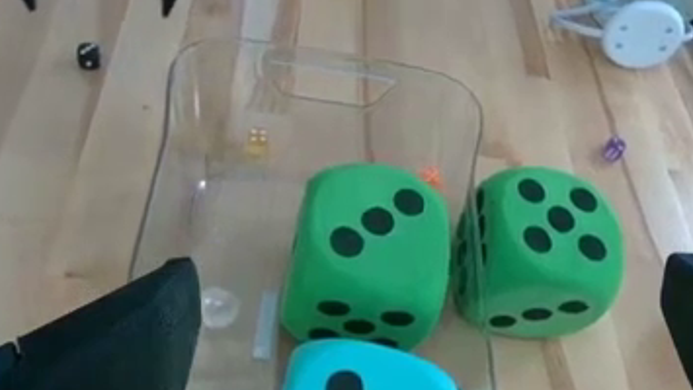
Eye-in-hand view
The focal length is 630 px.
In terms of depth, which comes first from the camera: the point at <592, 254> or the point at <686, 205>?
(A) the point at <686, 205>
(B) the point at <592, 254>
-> (B) the point at <592, 254>
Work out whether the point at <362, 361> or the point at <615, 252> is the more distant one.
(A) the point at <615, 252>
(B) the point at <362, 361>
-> (A) the point at <615, 252>
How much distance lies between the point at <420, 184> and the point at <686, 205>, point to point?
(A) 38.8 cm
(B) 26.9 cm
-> (B) 26.9 cm
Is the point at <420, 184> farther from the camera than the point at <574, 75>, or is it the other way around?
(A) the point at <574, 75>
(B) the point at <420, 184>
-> (A) the point at <574, 75>
